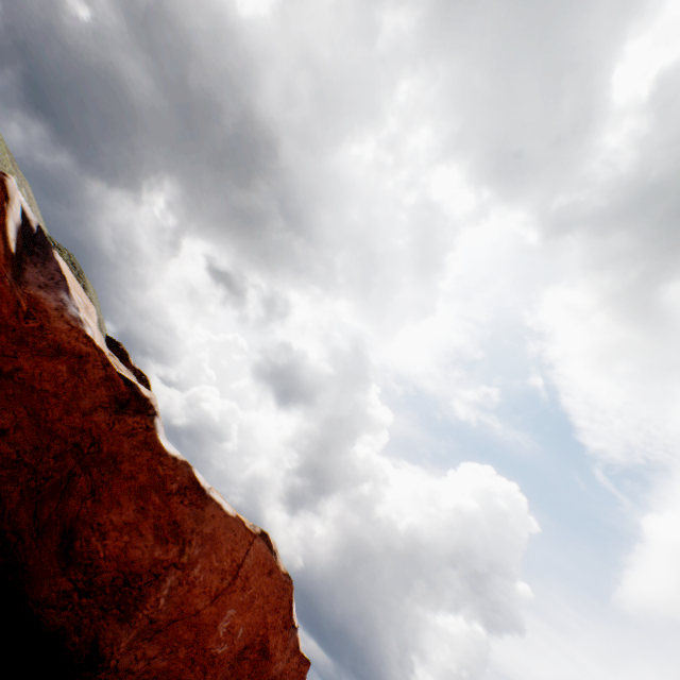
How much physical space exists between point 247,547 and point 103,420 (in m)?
8.65

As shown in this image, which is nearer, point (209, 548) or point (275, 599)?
point (209, 548)

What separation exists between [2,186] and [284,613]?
2396cm

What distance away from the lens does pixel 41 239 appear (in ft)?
48.8

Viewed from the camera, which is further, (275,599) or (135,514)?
(275,599)

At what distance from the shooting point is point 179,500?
45.5 feet

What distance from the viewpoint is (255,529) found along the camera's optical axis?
16.9 m

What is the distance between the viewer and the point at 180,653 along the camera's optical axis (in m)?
15.0

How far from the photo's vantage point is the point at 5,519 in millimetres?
13180

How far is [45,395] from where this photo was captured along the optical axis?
13.5 metres

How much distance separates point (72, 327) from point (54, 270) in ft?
10.6

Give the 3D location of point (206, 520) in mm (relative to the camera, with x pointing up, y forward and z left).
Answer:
(-7536, 14227, 5579)

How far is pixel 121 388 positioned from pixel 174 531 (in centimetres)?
624

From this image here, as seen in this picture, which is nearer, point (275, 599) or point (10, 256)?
point (10, 256)

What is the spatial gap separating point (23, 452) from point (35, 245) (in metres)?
8.57

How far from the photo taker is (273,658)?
18891 mm

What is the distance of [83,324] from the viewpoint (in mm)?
13844

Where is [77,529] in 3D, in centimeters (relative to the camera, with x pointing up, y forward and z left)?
(-737, 1322, 1022)

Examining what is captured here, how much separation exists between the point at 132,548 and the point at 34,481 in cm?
474

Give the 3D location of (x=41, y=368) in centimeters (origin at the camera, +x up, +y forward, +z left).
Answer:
(-111, 1334, 1170)

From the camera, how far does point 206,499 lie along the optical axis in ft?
47.0
